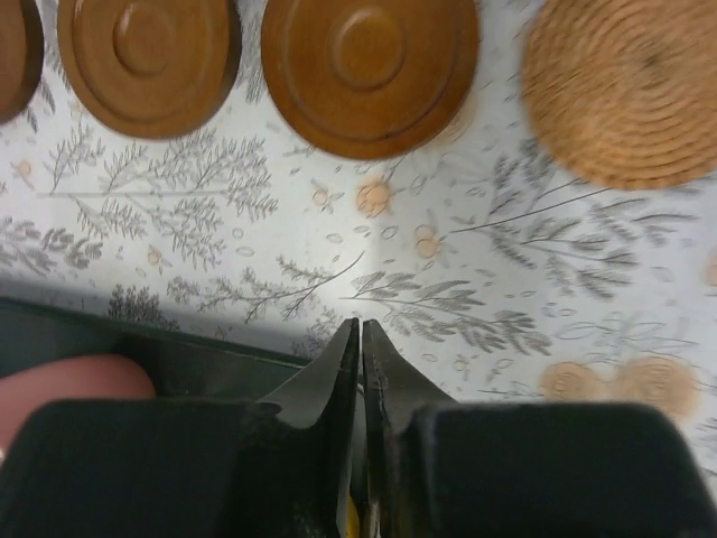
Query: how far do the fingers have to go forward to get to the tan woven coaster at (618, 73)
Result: Roughly 112 mm.
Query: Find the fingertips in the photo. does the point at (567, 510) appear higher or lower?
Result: Lower.
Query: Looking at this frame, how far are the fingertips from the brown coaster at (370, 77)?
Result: Roughly 135 mm.
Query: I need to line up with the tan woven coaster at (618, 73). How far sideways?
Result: 115 mm to the right.
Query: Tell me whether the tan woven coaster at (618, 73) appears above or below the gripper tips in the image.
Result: Above.
